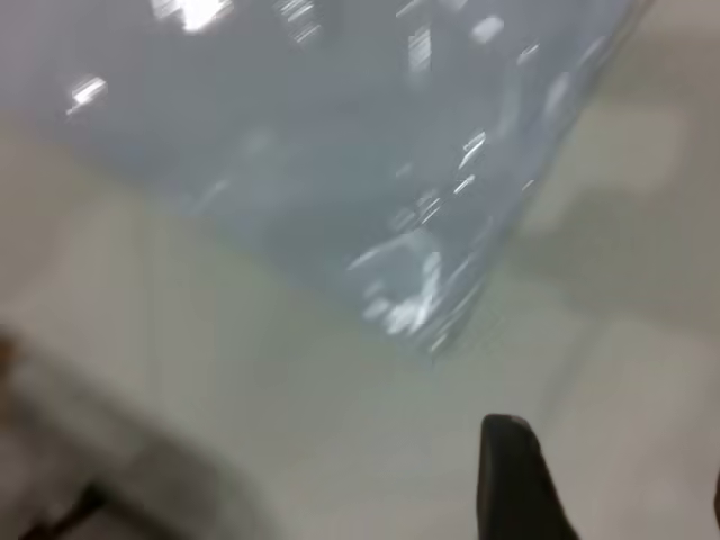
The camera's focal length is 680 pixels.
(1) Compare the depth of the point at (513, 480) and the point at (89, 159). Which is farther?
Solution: the point at (89, 159)
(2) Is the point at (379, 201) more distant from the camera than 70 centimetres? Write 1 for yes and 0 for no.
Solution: 0
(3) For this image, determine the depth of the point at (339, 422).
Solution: 37.6 centimetres
